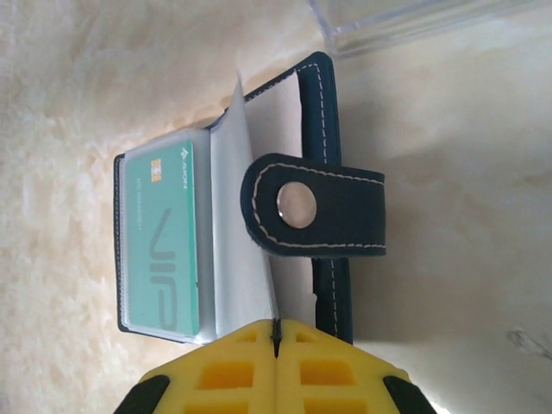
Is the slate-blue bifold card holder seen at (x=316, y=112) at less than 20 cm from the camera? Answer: Yes.
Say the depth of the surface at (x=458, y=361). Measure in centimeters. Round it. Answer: About 10 cm.
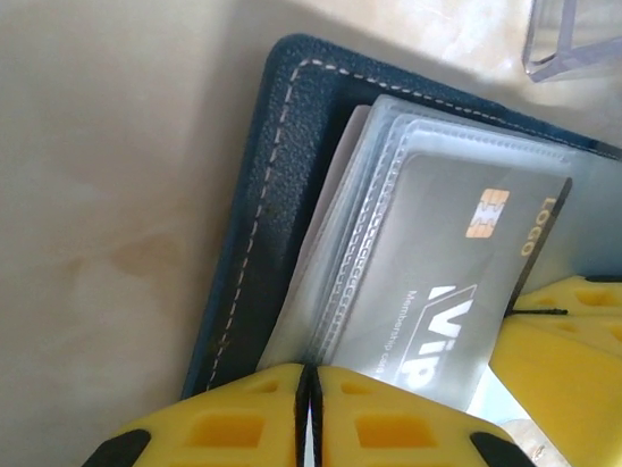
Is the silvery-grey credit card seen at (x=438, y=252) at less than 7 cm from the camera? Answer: No.
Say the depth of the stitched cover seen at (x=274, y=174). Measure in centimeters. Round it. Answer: About 7 cm.
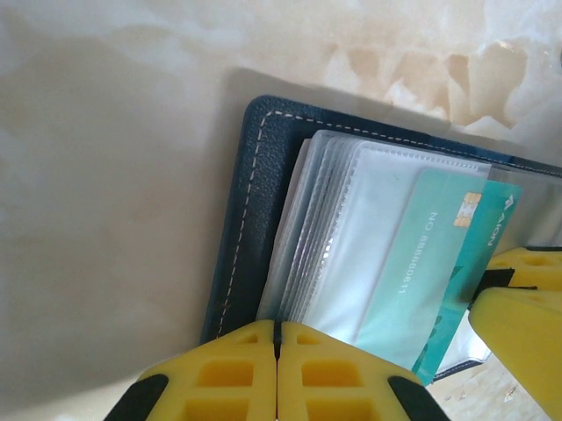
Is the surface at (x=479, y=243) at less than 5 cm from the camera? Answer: No.
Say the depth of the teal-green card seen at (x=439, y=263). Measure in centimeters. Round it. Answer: About 11 cm.
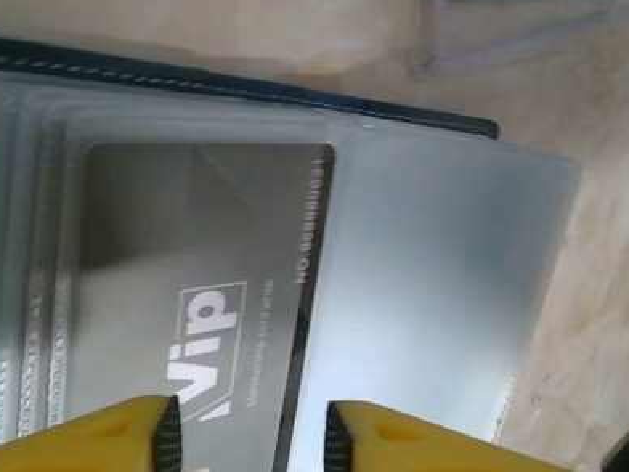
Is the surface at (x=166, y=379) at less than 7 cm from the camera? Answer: No.
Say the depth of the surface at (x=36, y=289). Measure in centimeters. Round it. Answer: About 10 cm.
